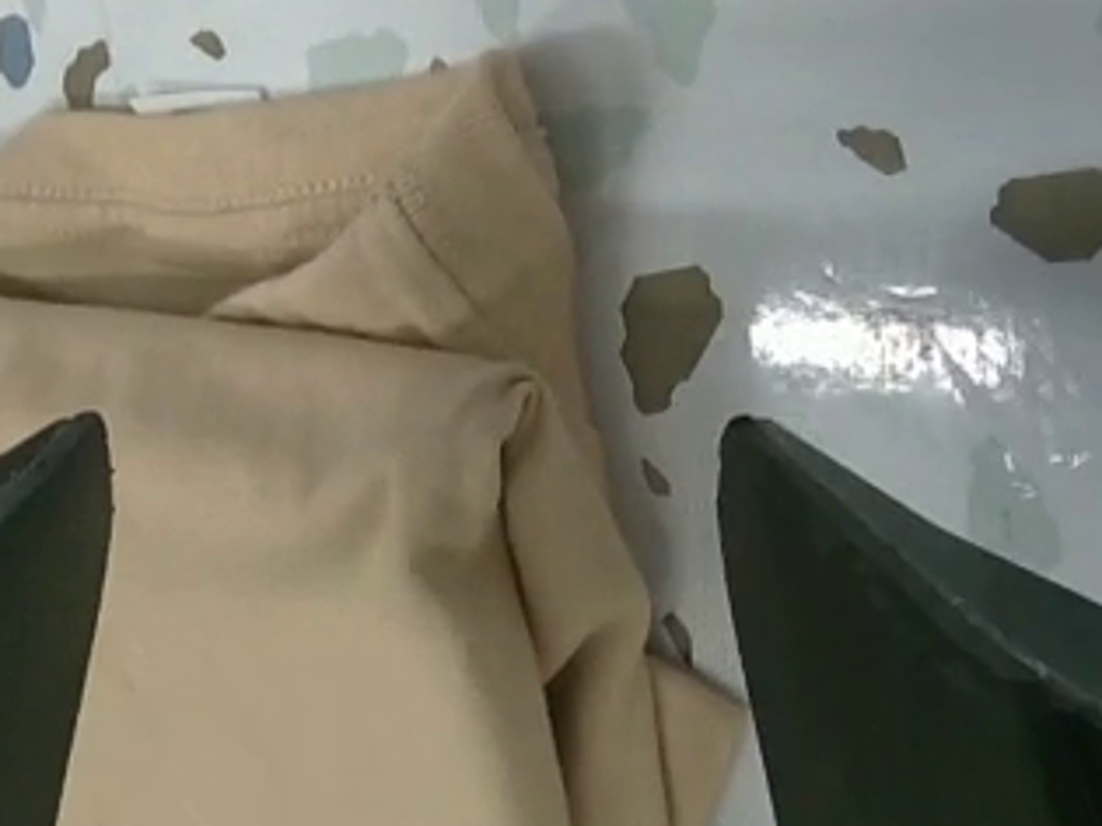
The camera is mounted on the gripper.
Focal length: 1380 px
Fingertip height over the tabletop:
6cm
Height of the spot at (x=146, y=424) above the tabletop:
4cm
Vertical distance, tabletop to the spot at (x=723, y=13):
0cm
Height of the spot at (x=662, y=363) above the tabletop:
0cm
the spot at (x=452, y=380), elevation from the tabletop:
3cm
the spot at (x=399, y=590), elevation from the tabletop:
4cm
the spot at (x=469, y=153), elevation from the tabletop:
2cm
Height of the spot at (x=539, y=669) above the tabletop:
3cm
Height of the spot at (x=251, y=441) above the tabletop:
4cm
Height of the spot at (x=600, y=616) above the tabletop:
2cm
